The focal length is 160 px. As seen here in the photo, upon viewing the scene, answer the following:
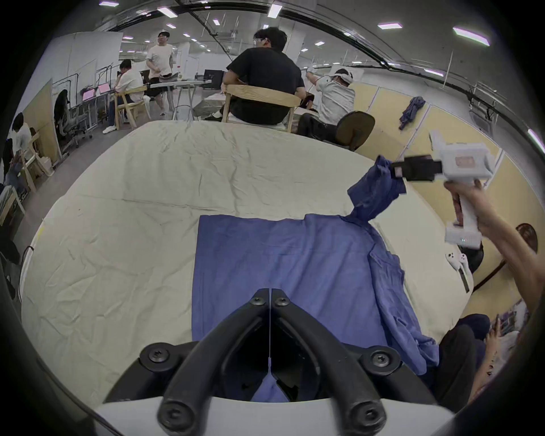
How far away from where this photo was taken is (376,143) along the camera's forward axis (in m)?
1.749

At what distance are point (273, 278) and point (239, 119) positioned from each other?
45.84 inches

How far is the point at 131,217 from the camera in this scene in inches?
10.00

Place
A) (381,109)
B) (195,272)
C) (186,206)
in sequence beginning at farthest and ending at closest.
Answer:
1. (381,109)
2. (186,206)
3. (195,272)

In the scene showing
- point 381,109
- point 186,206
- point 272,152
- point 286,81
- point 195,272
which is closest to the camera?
point 195,272

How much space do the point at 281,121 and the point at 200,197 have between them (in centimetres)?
112.8

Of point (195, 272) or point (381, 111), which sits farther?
point (381, 111)

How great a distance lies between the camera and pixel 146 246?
0.754ft

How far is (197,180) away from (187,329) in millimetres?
336

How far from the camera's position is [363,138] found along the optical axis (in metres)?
1.284

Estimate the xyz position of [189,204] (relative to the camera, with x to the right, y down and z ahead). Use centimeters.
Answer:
(-18.0, -3.1, 31.9)

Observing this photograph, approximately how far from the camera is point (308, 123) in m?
1.514

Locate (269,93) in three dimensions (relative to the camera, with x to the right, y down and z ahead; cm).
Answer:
(-2.0, -76.7, 79.1)

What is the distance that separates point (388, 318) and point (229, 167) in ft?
1.787

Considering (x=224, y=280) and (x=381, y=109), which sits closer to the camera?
(x=224, y=280)

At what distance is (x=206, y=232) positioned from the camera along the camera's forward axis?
11.15 inches

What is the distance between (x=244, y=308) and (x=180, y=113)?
1.895 m

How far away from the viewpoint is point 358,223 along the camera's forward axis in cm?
39.7

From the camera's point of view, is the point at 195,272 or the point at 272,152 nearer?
the point at 195,272

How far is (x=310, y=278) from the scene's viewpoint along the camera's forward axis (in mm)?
274

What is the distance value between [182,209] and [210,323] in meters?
0.232

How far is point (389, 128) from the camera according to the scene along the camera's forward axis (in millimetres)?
1508

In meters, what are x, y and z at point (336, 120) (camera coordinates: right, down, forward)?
(0.585, -0.910, 1.233)
